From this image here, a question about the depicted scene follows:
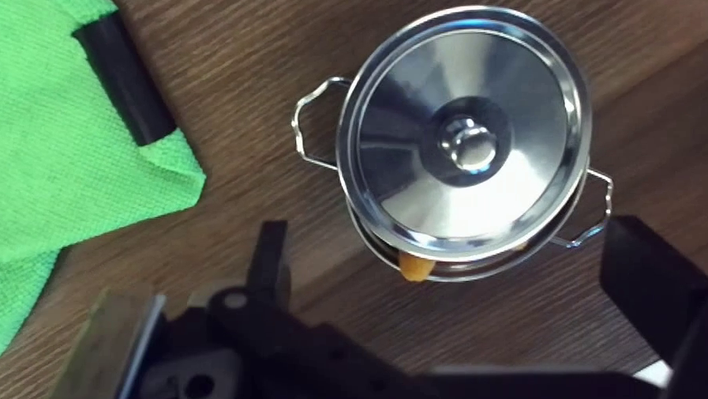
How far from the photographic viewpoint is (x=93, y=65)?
21.6 cm

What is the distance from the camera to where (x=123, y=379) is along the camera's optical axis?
0.09 m

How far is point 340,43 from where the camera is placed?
0.23 meters

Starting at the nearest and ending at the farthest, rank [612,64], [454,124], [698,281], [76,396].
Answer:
[76,396] < [698,281] < [454,124] < [612,64]

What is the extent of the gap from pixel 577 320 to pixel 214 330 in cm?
24.8

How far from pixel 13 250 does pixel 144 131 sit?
70 millimetres

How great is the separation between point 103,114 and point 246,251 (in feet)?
0.28

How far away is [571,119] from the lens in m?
0.21

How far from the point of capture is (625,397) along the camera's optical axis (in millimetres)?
95

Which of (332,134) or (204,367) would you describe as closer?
(204,367)

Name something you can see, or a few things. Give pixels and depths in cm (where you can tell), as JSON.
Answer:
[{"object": "lid", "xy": [464, 136], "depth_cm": 20.5}, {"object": "pot", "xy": [459, 272]}]

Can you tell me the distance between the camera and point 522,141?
8.25 inches

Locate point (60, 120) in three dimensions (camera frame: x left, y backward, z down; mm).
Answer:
(114, -223, -31)

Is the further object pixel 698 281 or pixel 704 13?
pixel 704 13

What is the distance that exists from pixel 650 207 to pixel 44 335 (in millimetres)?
295

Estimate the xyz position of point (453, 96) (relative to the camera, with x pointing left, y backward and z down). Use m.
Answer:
(-0.035, -0.202, -0.036)

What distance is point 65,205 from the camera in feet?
0.75

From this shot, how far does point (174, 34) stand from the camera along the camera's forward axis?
0.22 metres
